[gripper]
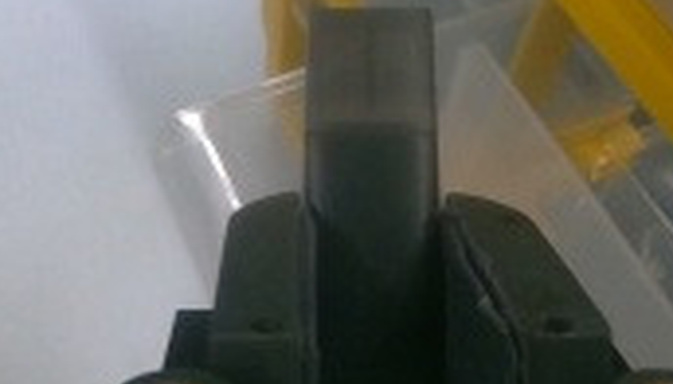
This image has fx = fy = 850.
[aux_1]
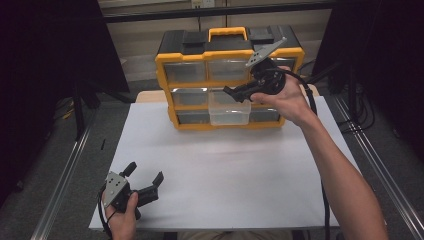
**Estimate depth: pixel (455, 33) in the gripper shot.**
20.1 centimeters

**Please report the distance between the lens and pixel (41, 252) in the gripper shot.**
37.5 centimeters

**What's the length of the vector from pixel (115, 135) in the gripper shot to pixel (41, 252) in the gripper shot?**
7.2 centimeters

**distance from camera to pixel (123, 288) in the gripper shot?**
37.0 centimeters

